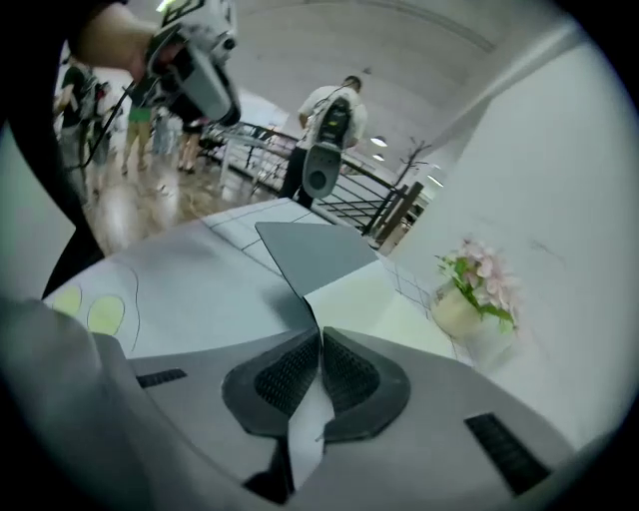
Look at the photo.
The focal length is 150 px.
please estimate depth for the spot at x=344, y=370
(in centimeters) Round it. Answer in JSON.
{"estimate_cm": 8}
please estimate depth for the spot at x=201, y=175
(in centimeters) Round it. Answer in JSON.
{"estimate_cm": 201}
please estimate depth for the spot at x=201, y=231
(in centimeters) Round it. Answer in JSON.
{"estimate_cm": 19}
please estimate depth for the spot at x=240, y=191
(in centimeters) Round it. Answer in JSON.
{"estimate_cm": 210}
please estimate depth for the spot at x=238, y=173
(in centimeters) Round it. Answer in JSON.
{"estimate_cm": 271}
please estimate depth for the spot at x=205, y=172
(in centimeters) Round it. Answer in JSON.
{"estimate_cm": 215}
